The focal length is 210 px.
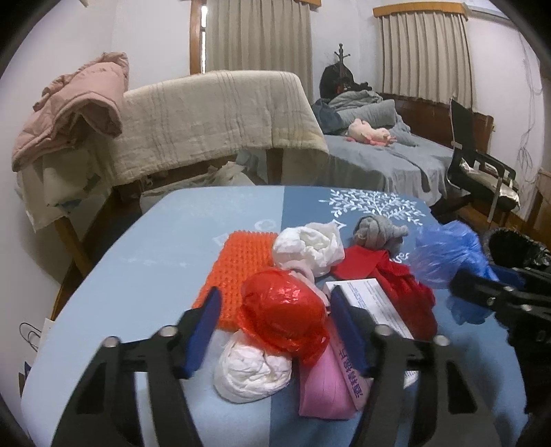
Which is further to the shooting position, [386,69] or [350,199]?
[386,69]

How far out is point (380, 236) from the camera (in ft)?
0.733

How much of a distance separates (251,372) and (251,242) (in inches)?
6.36

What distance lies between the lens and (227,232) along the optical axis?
299 mm

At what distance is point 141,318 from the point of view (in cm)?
17.5

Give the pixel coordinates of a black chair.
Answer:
[482,165]

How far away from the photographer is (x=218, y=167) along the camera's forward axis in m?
2.075

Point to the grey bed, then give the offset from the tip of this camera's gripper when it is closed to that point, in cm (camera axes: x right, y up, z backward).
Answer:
(389, 165), offset (50.6, 34.0, -67.3)

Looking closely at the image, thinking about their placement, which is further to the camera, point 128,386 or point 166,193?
point 166,193

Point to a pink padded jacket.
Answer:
(74, 103)

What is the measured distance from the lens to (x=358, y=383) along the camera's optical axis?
10.4 centimetres

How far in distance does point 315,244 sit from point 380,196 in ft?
0.898

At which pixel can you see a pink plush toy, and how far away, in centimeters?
(370, 132), 107.7 centimeters

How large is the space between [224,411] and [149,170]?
0.620 metres

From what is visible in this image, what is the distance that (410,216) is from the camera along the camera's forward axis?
329mm

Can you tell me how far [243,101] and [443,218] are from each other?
1.559 metres

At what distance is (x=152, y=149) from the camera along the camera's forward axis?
0.496 m

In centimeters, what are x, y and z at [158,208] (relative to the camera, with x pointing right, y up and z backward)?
(-23.8, 5.3, -37.9)

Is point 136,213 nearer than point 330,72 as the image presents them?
Yes

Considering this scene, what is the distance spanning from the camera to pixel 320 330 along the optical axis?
4.77 inches

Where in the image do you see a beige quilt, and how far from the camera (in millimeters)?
[214, 117], 526 millimeters

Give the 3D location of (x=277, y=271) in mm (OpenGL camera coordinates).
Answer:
(1, -24, -132)

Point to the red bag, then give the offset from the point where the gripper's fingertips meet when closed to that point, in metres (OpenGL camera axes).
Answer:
(282, 309), offset (0.004, -0.007, 0.018)
